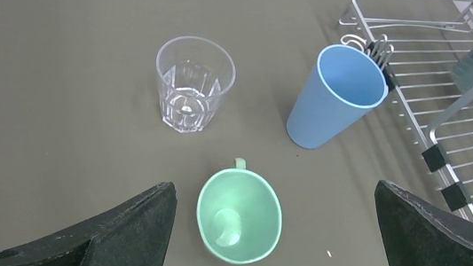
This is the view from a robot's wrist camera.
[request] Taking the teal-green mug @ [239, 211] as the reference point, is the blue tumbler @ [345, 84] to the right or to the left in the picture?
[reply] right
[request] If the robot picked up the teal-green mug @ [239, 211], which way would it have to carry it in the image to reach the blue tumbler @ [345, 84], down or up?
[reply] up
